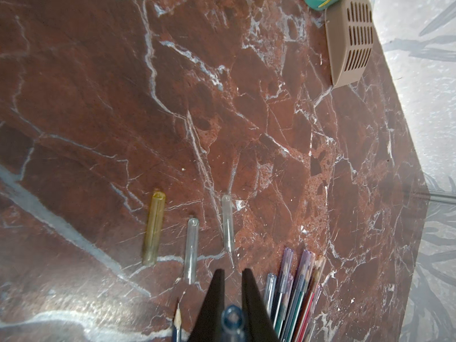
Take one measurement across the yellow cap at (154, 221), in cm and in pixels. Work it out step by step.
Real span: about 5.2 cm
Endpoints: (147, 265), (159, 191)
Span in the image = sqrt((159 - 147)^2 + (265 - 191)^2) = 75 px
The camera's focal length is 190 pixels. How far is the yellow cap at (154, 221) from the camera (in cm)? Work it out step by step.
Distance from the camera = focal length * real span / span in the image = 190 * 5.2 / 75 = 13.2 cm
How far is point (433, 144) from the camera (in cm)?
52.4
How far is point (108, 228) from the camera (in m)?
0.124
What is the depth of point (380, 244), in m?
0.413
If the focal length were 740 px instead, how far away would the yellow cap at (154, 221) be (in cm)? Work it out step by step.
Distance from the camera = focal length * real span / span in the image = 740 * 5.2 / 75 = 51.3 cm
